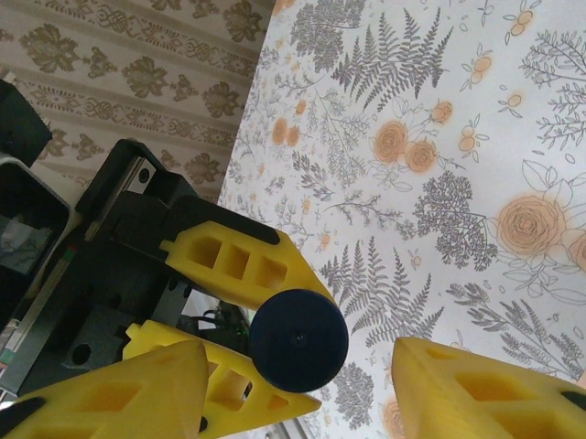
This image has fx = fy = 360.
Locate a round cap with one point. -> (299,341)
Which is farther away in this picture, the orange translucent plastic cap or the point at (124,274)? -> not in frame
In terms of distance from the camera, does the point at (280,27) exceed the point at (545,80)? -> yes
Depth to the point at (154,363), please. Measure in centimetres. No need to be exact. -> 8 cm
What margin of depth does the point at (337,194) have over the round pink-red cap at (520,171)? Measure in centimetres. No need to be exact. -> not in the image
